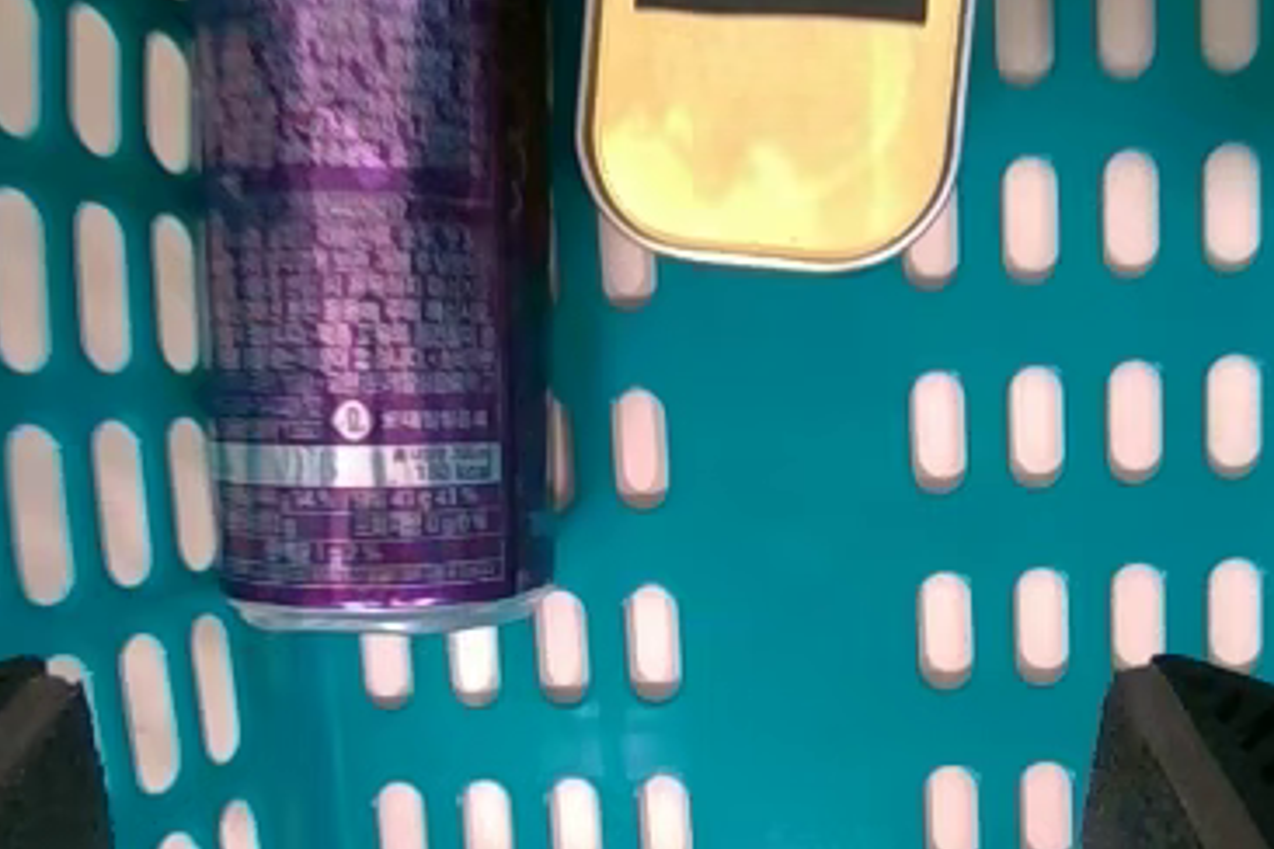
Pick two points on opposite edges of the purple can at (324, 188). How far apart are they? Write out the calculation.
True span ~ 5.2 cm
Edges: (205, 193), (539, 181)
Apparent span = sqrt((539 - 205)**2 + (193 - 181)**2) = 334 px
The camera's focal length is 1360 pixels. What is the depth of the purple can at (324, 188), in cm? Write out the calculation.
Distance from the camera = focal length * true span / apparent span = 1360 * 5.2 / 334 = 21.2 cm
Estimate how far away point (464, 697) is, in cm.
26.6
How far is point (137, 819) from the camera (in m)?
0.216
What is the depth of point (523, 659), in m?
0.263
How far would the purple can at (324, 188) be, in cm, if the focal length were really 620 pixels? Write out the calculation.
Distance from the camera = focal length * true span / apparent span = 620 * 5.2 / 334 = 9.7 cm
